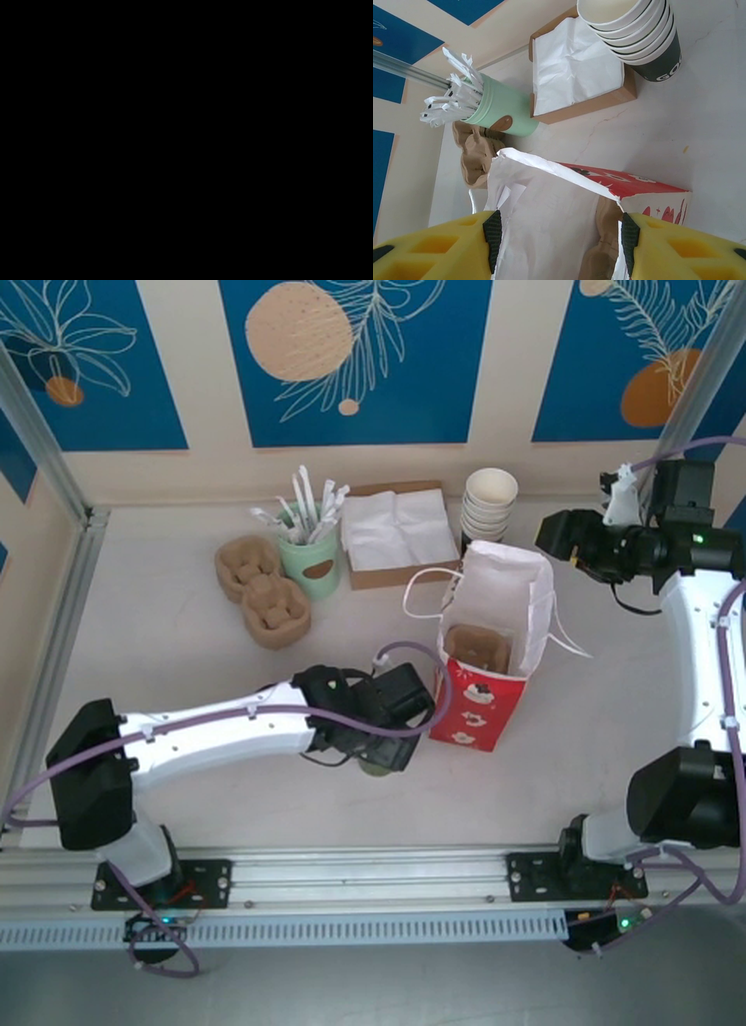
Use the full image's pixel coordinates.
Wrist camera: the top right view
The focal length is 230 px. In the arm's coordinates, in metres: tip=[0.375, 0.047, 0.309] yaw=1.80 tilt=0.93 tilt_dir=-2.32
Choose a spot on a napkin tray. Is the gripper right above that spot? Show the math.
Napkin tray: pixel (574, 65)
Spot straight below the gripper: (680, 208)
Error right in the picture ≈ -0.153 m
Error up in the picture ≈ 0.262 m
Picture right, in the arm's axes = (cos(yaw), sin(yaw)) = (cos(1.80), sin(1.80)) = (-0.227, 0.974)
Picture up, in the arm's axes = (-sin(yaw), cos(yaw)) = (-0.974, -0.227)
Move = error right × picture right + error up × picture up = -0.153 × (-0.227, 0.974) + 0.262 × (-0.974, -0.227) = (-0.220, -0.208) m
Goal = tip + move = (0.375, 0.047) + (-0.220, -0.208) = (0.155, -0.161) m
Length of the move = √((-0.220)² + (-0.208)²) = 0.303 m
Lined up (within 0.02 m)? 0.303 ≥ 0.02, so no
